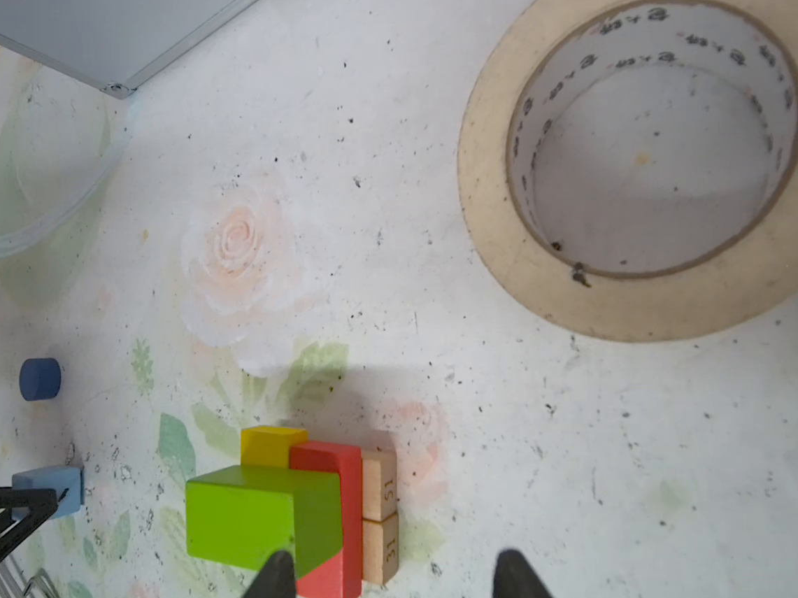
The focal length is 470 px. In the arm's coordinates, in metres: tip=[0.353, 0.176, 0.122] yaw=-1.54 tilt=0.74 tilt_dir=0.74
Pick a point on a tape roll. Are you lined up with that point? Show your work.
Tape roll: at (730, 5)
Where the gripper would land if lowered vertically: (529, 458)
Offset right in the image: about 0.069 m
Offset up in the image: about 0.133 m
Image right, in the arm's axes = (cos(yaw), sin(yaw)) = (cos(-1.54), sin(-1.54)) = (0.031, -1.000)
Image up, in the arm's axes = (-sin(yaw), cos(yaw)) = (1.000, 0.031)
Move = offset right * image right + offset up * image up = 0.069 * (0.031, -1.000) + 0.133 * (1.000, 0.031) = (0.135, -0.065) m
Target = tip + move = (0.353, 0.176) + (0.135, -0.065) = (0.488, 0.111) m
Distance to move = sqrt(0.135^2 + (-0.065)^2) = 0.150 m
Lined up (within 0.02 m)? 0.150 >= 0.02, so no
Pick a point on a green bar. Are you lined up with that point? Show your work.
Green bar: at (254, 509)
Where the gripper would land if lowered vertically: (529, 458)
Offset right in the image: about -0.089 m
Offset up in the image: about -0.014 m
Image right, in the arm's axes = (cos(yaw), sin(yaw)) = (cos(-1.54), sin(-1.54)) = (0.031, -1.000)
Image up, in the arm's axes = (-sin(yaw), cos(yaw)) = (1.000, 0.031)
Move = offset right * image right + offset up * image up = -0.089 * (0.031, -1.000) + (-0.014) * (1.000, 0.031) = (-0.017, 0.089) m
Target = tip + move = (0.353, 0.176) + (-0.017, 0.089) = (0.336, 0.265) m
Distance to move = sqrt((-0.017)^2 + 0.089^2) = 0.091 m
Lined up (within 0.02 m)? 0.091 >= 0.02, so no
